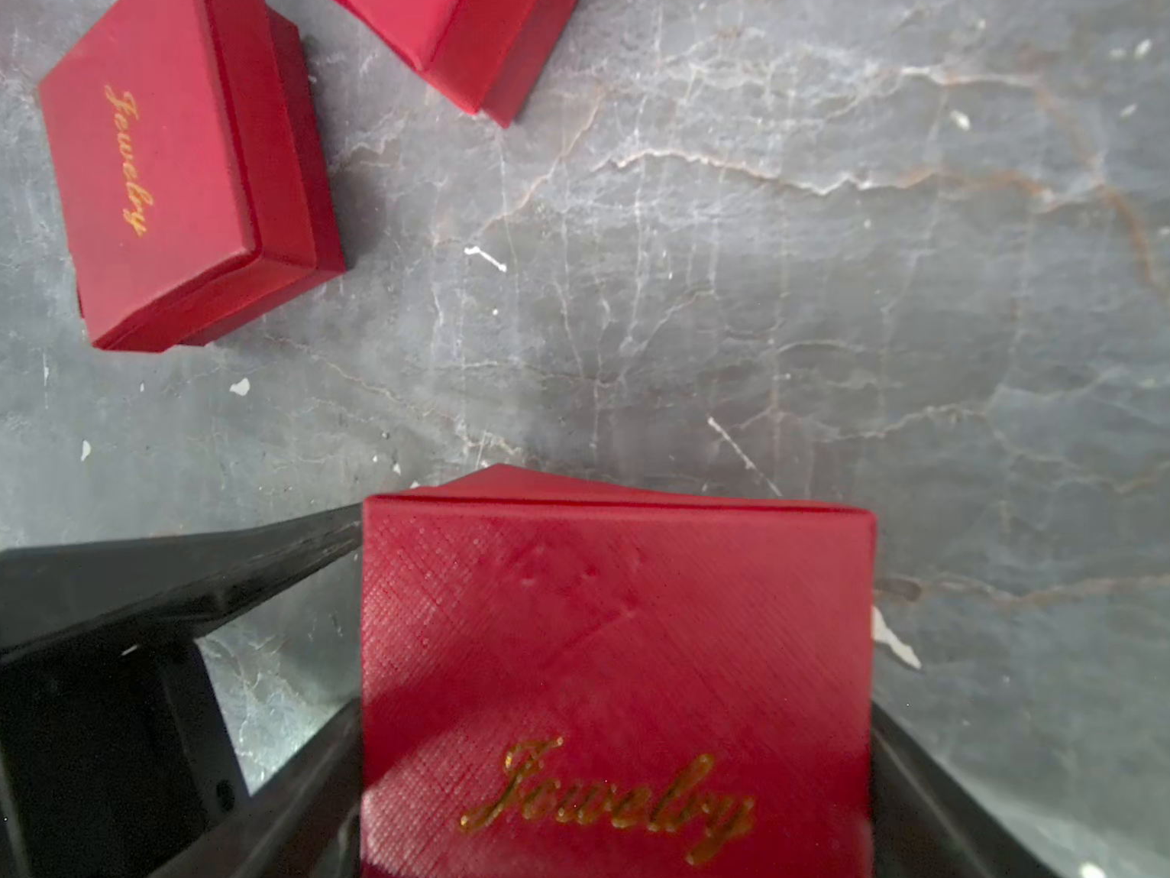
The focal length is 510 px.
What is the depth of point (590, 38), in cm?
13.2
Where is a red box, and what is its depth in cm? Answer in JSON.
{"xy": [616, 662], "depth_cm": 7.8}
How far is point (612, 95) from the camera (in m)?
0.130
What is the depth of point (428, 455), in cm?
16.0
